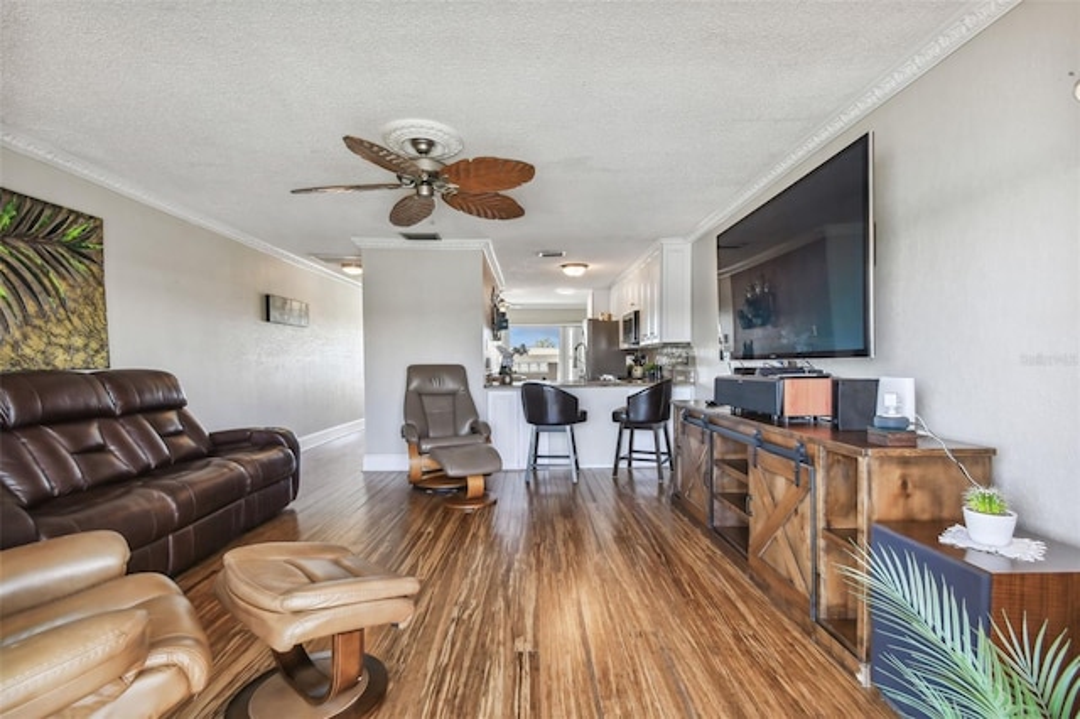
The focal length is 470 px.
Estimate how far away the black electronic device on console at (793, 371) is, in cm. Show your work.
Endpoints: (756, 371), (823, 370)
Real span ≈ 35.4 cm
Span in pixels = √((823 − 756)² + (371 − 370)²) = 67 px
Distance = focal length × real span / span in pixels = 470 × 35.4 / 67 = 248.3 cm
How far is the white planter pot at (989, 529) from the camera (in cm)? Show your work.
Endpoints: (963, 520), (1017, 520)
Real span ≈ 15.7 cm
Span in pixels = 1017 − 963 = 54 px
Distance = focal length × real span / span in pixels = 470 × 15.7 / 54 = 136.6 cm
